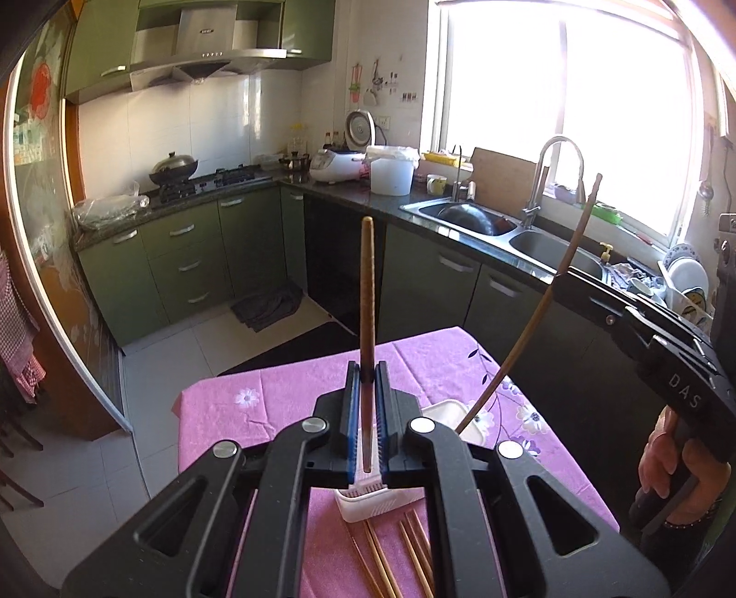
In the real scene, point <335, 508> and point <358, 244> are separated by 105.5 cm, point to point.
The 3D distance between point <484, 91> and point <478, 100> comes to 6.8 cm.
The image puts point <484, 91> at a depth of 108.3 cm.
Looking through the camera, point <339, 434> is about 7.9 cm away.
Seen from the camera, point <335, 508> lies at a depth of 29.2 cm.
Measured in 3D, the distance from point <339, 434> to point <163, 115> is 213.8 cm.
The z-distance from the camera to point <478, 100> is 113.5 cm.
